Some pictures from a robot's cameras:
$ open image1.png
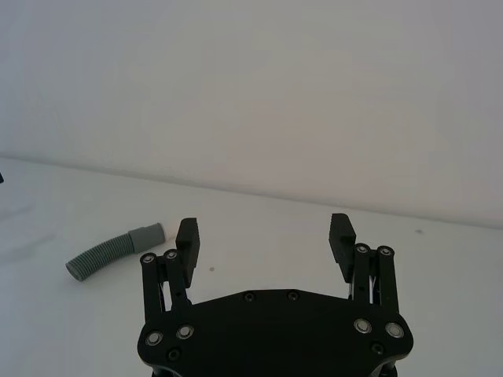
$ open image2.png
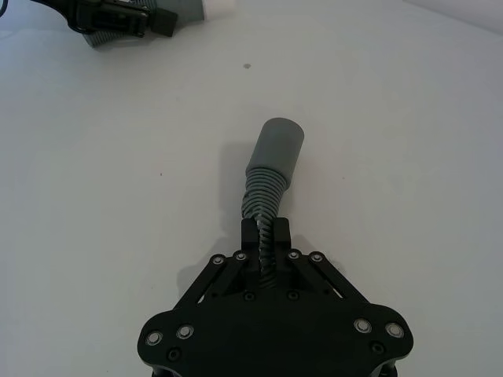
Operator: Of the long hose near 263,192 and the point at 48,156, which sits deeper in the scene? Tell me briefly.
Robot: The point at 48,156, by depth.
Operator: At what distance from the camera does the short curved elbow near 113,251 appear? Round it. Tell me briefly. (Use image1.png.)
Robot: Around 33 cm.
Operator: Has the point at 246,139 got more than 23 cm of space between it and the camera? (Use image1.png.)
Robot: Yes.
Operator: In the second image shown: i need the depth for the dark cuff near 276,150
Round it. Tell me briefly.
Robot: Somewhere near 18 cm.
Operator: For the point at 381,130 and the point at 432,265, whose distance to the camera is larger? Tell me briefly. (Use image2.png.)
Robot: Probably the point at 381,130.
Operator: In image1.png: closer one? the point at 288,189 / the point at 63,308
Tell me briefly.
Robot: The point at 63,308 is closest.
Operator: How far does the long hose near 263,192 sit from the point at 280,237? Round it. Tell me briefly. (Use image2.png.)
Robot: Straight line: 3 cm.
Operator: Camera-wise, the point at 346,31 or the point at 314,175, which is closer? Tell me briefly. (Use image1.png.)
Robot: The nearer one is the point at 346,31.
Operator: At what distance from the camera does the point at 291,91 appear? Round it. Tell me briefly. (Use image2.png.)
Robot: Approximately 24 cm.
